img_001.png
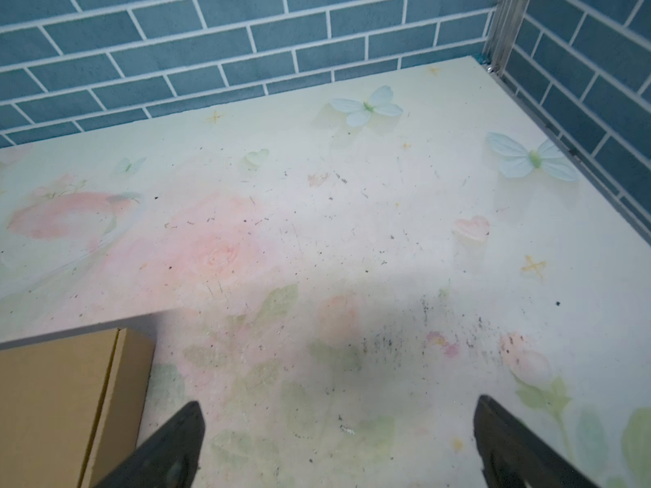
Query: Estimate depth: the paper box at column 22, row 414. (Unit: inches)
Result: 8.4
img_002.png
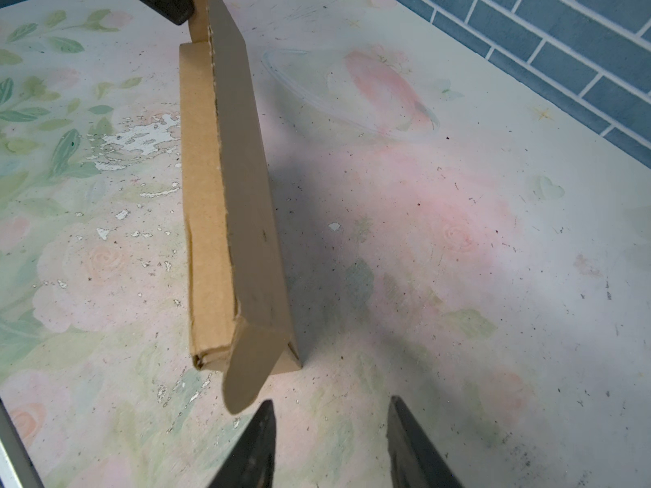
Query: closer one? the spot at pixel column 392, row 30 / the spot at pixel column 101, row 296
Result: spot at pixel column 101, row 296
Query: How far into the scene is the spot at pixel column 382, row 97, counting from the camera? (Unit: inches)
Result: 16.0
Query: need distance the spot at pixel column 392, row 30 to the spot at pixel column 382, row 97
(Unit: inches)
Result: 6.5
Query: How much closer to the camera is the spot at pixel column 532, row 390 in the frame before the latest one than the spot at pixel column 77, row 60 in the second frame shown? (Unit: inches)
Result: 6.9
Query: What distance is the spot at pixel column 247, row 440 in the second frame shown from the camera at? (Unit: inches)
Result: 2.9
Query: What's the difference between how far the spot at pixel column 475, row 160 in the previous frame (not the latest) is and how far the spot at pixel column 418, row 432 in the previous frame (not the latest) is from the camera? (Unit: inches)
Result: 6.0
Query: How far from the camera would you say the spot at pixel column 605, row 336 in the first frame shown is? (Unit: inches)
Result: 8.9
